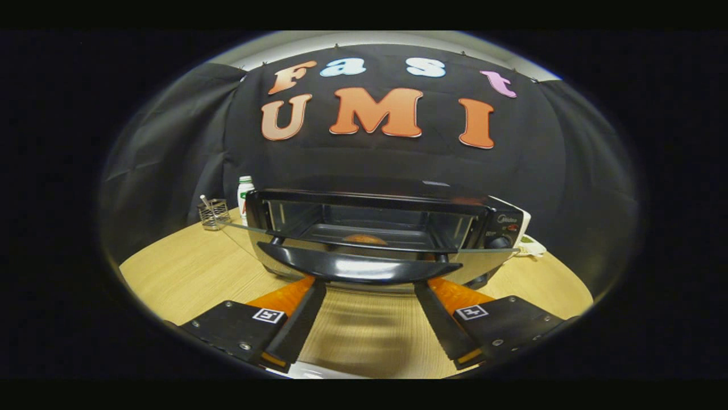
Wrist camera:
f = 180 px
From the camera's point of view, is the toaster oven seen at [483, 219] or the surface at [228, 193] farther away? It's the surface at [228, 193].
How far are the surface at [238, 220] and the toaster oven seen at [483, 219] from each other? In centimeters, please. Roughly 72.6 cm.
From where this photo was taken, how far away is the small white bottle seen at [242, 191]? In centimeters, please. Maybe 47.4 cm.
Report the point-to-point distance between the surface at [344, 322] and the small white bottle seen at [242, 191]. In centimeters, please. Around 51.2 cm.
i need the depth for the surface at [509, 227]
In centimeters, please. The camera is 19.2 cm from the surface at [509, 227].
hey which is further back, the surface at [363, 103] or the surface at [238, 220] The surface at [363, 103] sits farther back.
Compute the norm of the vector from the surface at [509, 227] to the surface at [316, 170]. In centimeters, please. 76.5 cm or so.
